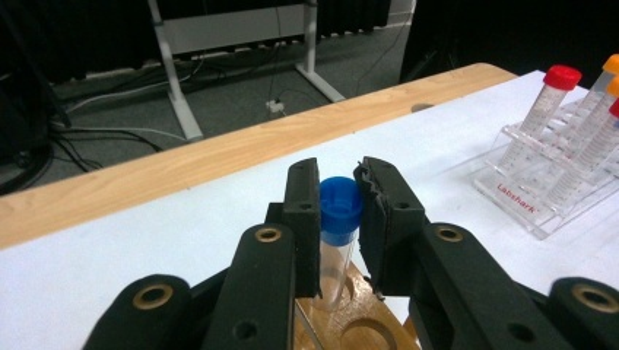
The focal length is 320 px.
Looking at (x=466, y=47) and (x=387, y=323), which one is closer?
(x=387, y=323)

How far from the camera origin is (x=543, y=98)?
0.246 metres

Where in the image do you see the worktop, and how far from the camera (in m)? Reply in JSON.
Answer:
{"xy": [146, 247], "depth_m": 0.257}

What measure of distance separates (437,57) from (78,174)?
5.241ft

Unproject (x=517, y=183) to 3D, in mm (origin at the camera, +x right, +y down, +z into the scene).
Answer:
(187, 7, 283)

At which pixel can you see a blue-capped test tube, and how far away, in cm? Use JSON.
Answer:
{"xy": [339, 241], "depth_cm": 9.3}

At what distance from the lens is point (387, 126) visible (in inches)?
15.80

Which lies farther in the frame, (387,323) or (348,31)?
(348,31)

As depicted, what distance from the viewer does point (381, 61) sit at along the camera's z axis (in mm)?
2054

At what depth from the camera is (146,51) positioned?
1.824 metres

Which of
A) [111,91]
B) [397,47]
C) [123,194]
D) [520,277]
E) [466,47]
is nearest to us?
[520,277]

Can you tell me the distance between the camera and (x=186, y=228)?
10.72 inches

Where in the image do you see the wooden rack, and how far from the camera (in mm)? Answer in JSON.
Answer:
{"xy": [358, 331], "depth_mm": 132}

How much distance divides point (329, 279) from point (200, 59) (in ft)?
6.790

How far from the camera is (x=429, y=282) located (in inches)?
2.64

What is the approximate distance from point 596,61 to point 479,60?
48.7cm

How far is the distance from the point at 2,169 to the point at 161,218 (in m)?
1.342

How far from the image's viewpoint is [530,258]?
262 millimetres

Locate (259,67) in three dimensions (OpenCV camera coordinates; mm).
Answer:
(-309, -660, 1939)

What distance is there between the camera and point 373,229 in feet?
0.271
